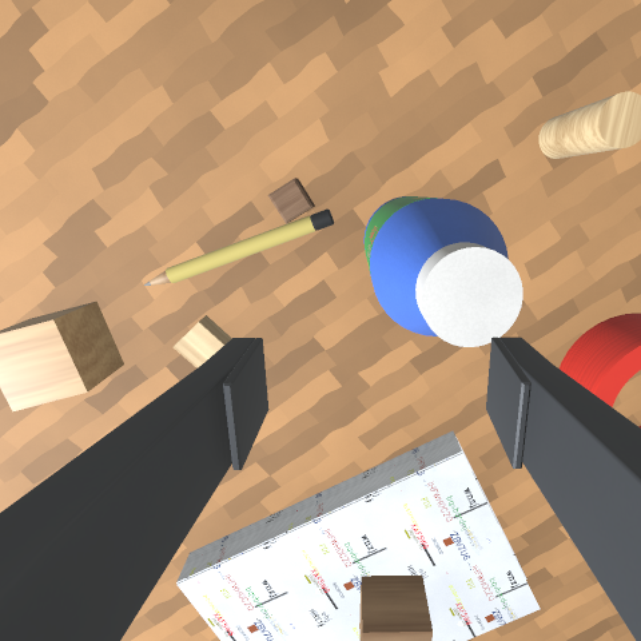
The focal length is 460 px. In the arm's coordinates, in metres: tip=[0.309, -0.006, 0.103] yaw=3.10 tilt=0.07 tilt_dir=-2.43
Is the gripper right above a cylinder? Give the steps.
Cylinder: at (597, 127)
Spot straight below the gripper: (362, 269)
Gap right in the image ≈ 0.109 m
Gap up in the image ≈ 0.078 m
Image right, in the arm's axes = (cos(yaw), sin(yaw)) = (cos(3.10), sin(3.10)) = (-0.999, 0.042)
Image up, in the arm's axes = (-sin(yaw), cos(yaw)) = (-0.042, -0.999)
Move = gap right × image right + gap up × image up = 0.109 × (-0.999, 0.042) + 0.078 × (-0.042, -0.999) = (-0.112, -0.073) m
Goal = tip + move = (0.309, -0.006) + (-0.112, -0.073) = (0.197, -0.079) m
Length of the move = √((-0.112)² + (-0.073)²) = 0.134 m
Lined up (within 0.02 m)? 0.134 ≥ 0.02, so no
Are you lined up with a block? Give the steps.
Block: at (291, 200)
Spot straight below the gripper: (362, 269)
Gap right in the image ≈ -0.042 m
Gap up in the image ≈ 0.043 m
Image right, in the arm's axes = (cos(yaw), sin(yaw)) = (cos(3.10), sin(3.10)) = (-0.999, 0.042)
Image up, in the arm's axes = (-sin(yaw), cos(yaw)) = (-0.042, -0.999)
Move = gap right × image right + gap up × image up = -0.042 × (-0.999, 0.042) + 0.043 × (-0.042, -0.999) = (0.040, -0.045) m
Goal = tip + move = (0.309, -0.006) + (0.040, -0.045) = (0.349, -0.051) m
Length of the move = √(0.040² + (-0.045)²) = 0.060 m
Lined up (within 0.02 m)? 0.060 ≥ 0.02, so no
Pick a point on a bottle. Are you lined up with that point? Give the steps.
Bottle: at (452, 278)
Spot straight below the gripper: (362, 269)
Gap right in the image ≈ 0.022 m
Gap up in the image ≈ 0.024 m
Image right, in the arm's axes = (cos(yaw), sin(yaw)) = (cos(3.10), sin(3.10)) = (-0.999, 0.042)
Image up, in the arm's axes = (-sin(yaw), cos(yaw)) = (-0.042, -0.999)
Move = gap right × image right + gap up × image up = 0.022 × (-0.999, 0.042) + 0.024 × (-0.042, -0.999) = (-0.023, -0.023) m
Goal = tip + move = (0.309, -0.006) + (-0.023, -0.023) = (0.286, -0.029) m
Length of the move = √((-0.023)² + (-0.023)²) = 0.033 m
Lined up (within 0.02 m)? 0.033 ≥ 0.02, so no
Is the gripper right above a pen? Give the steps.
Pen: at (245, 249)
Spot straight below the gripper: (362, 269)
Gap right in the image ≈ -0.072 m
Gap up in the image ≈ 0.014 m
Image right, in the arm's axes = (cos(yaw), sin(yaw)) = (cos(3.10), sin(3.10)) = (-0.999, 0.042)
Image up, in the arm's axes = (-sin(yaw), cos(yaw)) = (-0.042, -0.999)
Move = gap right × image right + gap up × image up = -0.072 × (-0.999, 0.042) + 0.014 × (-0.042, -0.999) = (0.071, -0.017) m
Goal = tip + move = (0.309, -0.006) + (0.071, -0.017) = (0.380, -0.023) m
Length of the move = √(0.071² + (-0.017)²) = 0.073 m
Lined up (within 0.02 m)? 0.073 ≥ 0.02, so no
